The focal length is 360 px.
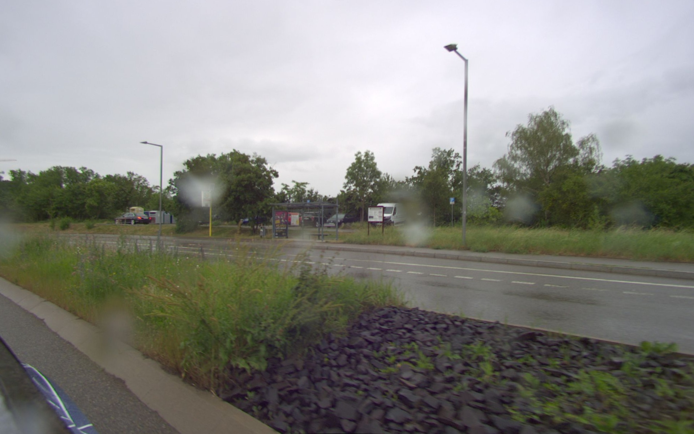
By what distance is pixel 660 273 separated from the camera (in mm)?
9128

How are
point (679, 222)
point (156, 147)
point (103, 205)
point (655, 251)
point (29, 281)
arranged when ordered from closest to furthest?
point (29, 281), point (655, 251), point (679, 222), point (156, 147), point (103, 205)

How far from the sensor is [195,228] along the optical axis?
32.9 m

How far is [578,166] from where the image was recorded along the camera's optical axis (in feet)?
95.9

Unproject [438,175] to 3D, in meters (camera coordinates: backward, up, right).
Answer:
(-38.97, 4.21, 10.45)

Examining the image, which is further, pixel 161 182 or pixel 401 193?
pixel 401 193

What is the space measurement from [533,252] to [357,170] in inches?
899

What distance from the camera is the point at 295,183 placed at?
46618 mm

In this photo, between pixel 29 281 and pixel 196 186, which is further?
pixel 196 186

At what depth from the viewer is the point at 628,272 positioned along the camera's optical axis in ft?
31.3

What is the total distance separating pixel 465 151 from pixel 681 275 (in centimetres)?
861

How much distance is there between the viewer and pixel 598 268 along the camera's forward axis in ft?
33.1

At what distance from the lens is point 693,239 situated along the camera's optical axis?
10.8m

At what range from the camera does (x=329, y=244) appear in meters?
21.3

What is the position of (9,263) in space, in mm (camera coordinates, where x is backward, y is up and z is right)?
(-10464, -1330, -9621)

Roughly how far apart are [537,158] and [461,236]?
21.2 m

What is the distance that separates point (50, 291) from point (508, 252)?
13.9 meters

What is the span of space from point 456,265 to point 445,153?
4636 cm

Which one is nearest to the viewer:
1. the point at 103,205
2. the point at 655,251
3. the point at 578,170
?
the point at 655,251

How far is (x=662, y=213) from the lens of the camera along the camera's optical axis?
24186 millimetres

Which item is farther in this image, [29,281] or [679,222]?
[679,222]

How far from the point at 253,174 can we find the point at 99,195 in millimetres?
36878

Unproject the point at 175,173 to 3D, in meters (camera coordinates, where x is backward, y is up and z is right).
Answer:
(-31.89, 3.66, -14.73)
